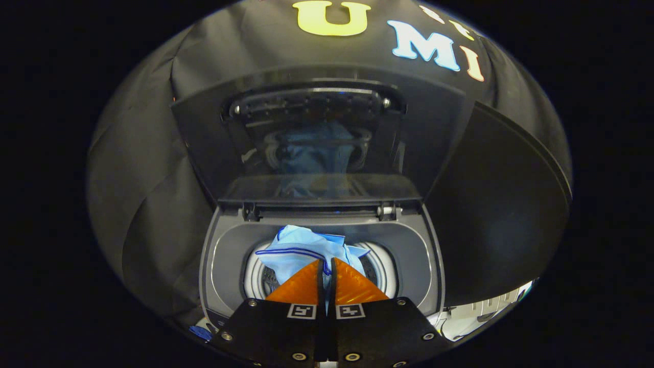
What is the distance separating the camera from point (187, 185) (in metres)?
0.444

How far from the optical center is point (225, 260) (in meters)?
0.205

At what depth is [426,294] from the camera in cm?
15.5

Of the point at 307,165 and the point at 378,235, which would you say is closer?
the point at 307,165

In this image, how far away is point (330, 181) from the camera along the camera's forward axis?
0.752ft

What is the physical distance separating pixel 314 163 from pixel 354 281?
0.534 ft

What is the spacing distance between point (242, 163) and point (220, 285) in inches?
8.50

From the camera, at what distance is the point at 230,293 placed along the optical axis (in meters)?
0.180

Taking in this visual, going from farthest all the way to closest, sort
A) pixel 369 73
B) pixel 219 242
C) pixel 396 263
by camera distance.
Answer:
pixel 396 263 > pixel 219 242 > pixel 369 73

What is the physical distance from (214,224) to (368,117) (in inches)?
11.35

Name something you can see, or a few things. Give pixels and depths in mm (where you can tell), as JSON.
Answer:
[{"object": "light blue garment", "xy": [301, 248]}, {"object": "top-loading washing machine", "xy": [225, 266], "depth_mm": 201}]

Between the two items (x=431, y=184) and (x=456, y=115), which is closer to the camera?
(x=456, y=115)

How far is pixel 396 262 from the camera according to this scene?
0.265 m

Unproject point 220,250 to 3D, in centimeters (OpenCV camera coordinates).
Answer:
(-17.0, 10.5, 20.1)

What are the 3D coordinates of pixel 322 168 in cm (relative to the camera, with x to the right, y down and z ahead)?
(-1.1, -3.3, 21.7)

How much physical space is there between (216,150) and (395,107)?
238mm

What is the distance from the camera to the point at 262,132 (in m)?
0.180

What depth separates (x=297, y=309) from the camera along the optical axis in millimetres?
64
